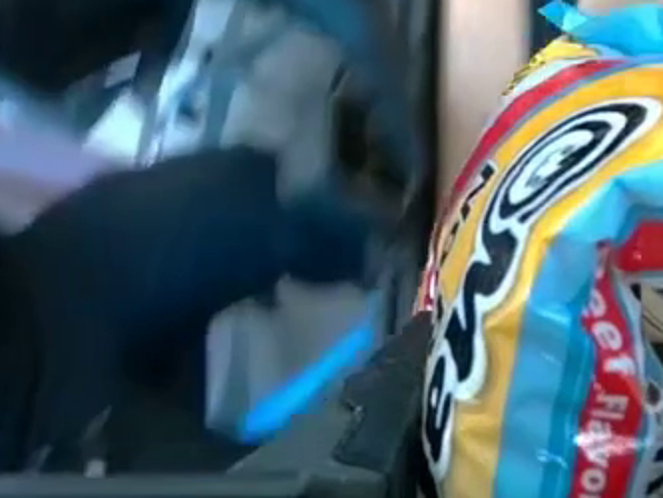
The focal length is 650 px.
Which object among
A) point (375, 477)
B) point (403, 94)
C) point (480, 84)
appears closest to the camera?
point (375, 477)

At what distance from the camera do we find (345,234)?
0.266 metres

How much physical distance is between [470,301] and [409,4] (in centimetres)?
25.8

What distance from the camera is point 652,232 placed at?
6.1 cm

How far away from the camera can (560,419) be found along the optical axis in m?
0.059

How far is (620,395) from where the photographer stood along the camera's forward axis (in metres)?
0.059

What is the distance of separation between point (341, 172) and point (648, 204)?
174mm

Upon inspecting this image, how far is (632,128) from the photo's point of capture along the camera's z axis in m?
0.067

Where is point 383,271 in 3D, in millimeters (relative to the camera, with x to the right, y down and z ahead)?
(21, 9, 259)

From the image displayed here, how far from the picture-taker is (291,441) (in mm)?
66

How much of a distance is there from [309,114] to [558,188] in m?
0.178

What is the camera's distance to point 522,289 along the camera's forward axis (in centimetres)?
6.3

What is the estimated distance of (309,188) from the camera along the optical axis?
0.749ft

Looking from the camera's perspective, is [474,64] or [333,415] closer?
[333,415]

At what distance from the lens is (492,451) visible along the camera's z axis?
0.205 feet

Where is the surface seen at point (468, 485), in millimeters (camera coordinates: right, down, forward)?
(14, 24, 64)

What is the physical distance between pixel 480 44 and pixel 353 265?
109mm

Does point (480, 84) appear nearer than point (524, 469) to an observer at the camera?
No

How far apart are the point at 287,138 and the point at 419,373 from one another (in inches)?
6.79

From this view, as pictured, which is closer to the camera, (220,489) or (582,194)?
(220,489)

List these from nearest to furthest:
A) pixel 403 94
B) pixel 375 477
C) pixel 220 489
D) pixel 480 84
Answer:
pixel 220 489
pixel 375 477
pixel 403 94
pixel 480 84

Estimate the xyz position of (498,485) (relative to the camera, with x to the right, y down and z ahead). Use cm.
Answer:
(1.6, 2.3, 6.2)

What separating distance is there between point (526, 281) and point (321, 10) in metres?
0.158
